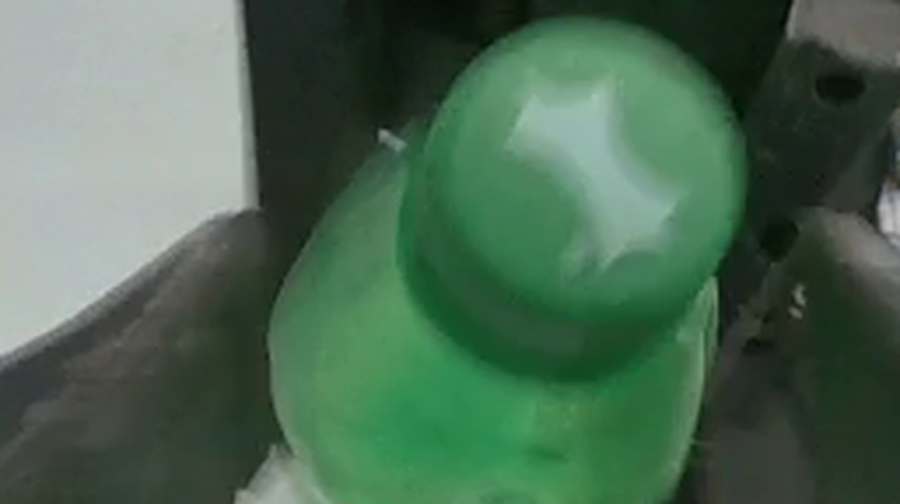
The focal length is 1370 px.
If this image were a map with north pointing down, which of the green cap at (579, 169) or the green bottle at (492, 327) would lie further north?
The green bottle
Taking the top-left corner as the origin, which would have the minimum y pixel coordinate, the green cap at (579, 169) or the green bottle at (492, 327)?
The green cap
